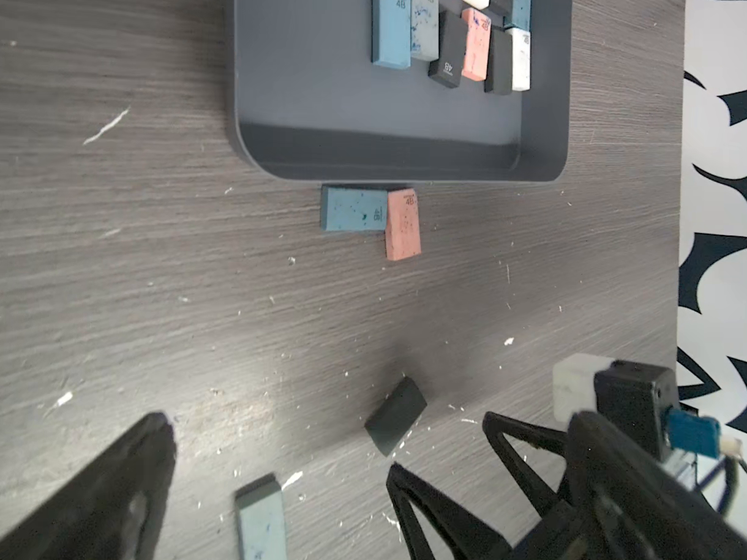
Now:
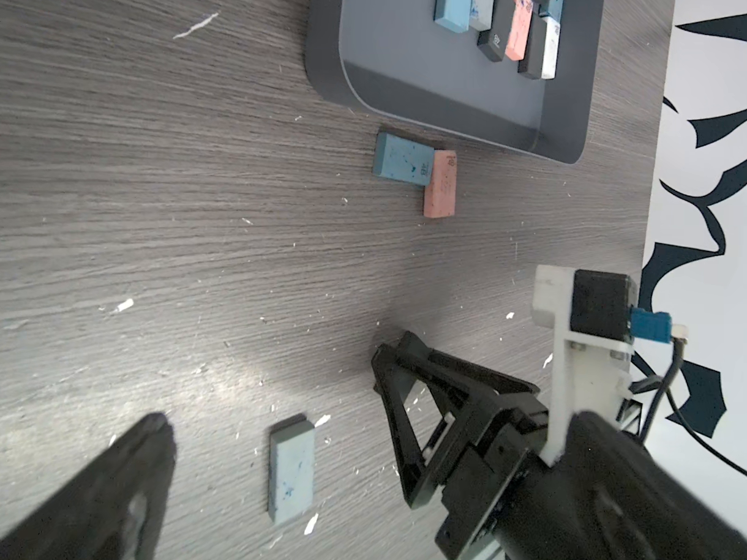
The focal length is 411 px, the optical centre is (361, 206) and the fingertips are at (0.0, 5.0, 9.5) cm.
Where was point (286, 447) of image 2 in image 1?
[250, 512]
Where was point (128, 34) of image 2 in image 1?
[37, 150]
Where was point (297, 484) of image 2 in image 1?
[267, 547]
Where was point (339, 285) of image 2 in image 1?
[296, 343]
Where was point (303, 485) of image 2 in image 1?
[274, 546]
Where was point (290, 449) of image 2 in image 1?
[255, 514]
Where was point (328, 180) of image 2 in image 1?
[270, 243]
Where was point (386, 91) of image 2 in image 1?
[318, 150]
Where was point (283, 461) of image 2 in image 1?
[248, 526]
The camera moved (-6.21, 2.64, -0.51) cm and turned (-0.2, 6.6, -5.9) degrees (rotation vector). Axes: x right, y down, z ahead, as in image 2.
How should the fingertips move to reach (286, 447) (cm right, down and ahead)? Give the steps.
Same point in image 1: (250, 512)
Lens distortion: small
Corrected for the turn = (250, 512) rotated by (0.2, -6.6, 5.9) degrees = (165, 507)
Shift in x = 165 - 286 = -121 px
Pixels from centre = 165 - 361 = -196 px
Depth = (focal length · move right - pixels from centre · move ahead) / shift = (411 · (-6.21) - (-196) · (-0.51)) / (-121) = (-2552.31 - 99.96) / (-121) = -2652.27 / (-121) = 21.9 cm
Right of the camera ≈ -4.0 cm
Down from the camera ≈ 12.0 cm
From the fingertips = (right, down, depth) - fingertips = (-4.0, 12.0, 21.9) - (0.0, 5.0, 9.5) = (-4.0, 7.0, 12.4) cm
Between the fingers? no
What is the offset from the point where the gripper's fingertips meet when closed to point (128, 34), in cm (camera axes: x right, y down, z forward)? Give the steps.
Same point in image 1: (37, 150)
Lens distortion: small
Corrected for the turn = (37, 150) rotated by (0.2, -6.6, 5.9) degrees = (-39, 103)
Shift in x = -39 - 128 = -167 px
Pixels from centre = -39 - 361 = -400 px
Depth = (focal length · move right - pixels from centre · move ahead) / shift = (411 · (-6.21) - (-400) · (-0.51)) / (-167) = (-2552.31 - 204) / (-167) = -2756.31 / (-167) = 16.5 cm
Right of the camera ≈ -9.4 cm
Down from the camera ≈ -6.5 cm
From the fingertips = (right, down, depth) - fingertips = (-9.4, -6.5, 16.5) - (0.0, 5.0, 9.5) = (-9.4, -11.5, 7.0) cm
Between the fingers? no
